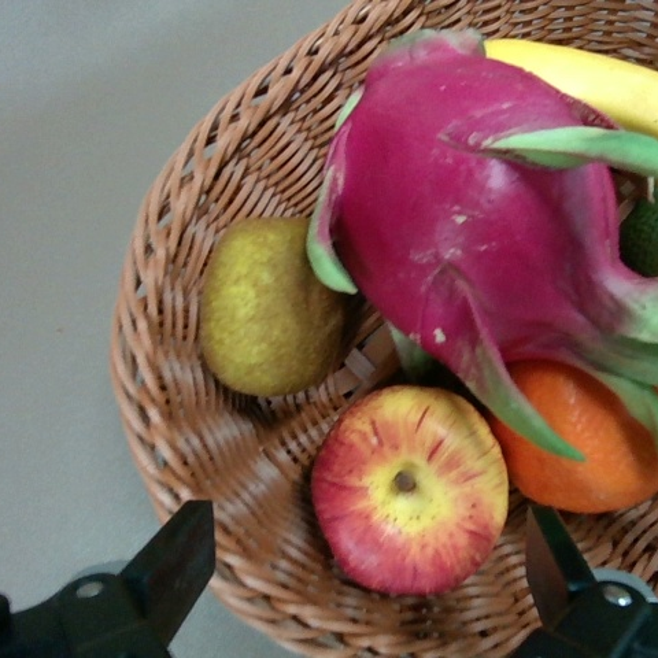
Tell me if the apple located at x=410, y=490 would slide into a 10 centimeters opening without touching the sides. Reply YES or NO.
YES.
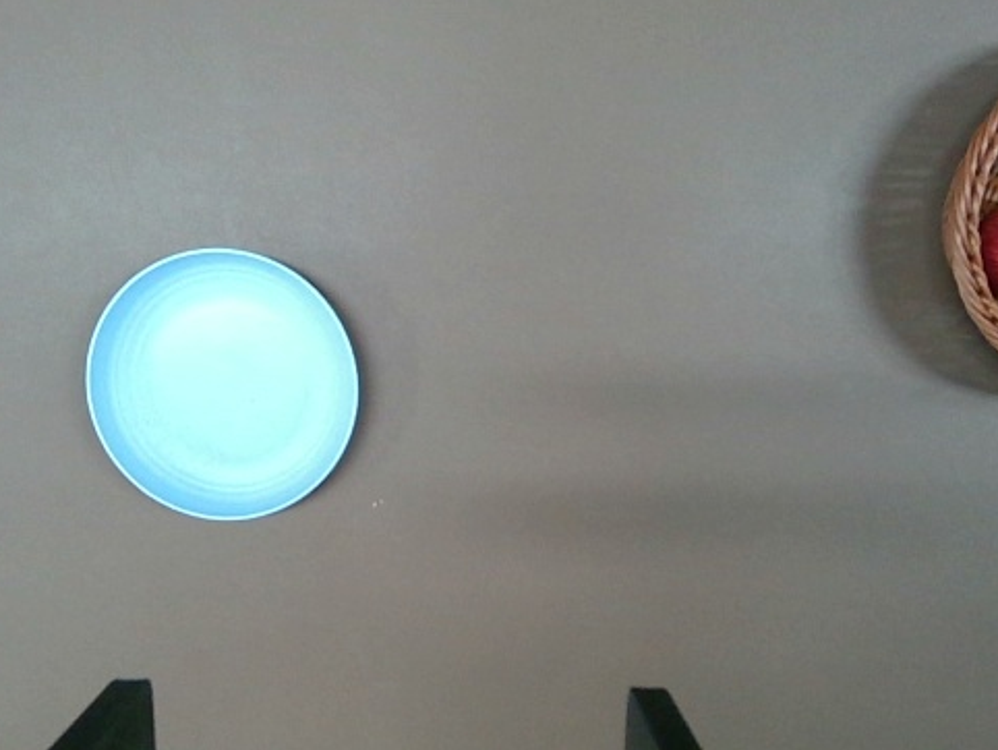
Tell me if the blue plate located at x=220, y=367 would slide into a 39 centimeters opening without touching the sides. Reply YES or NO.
YES.
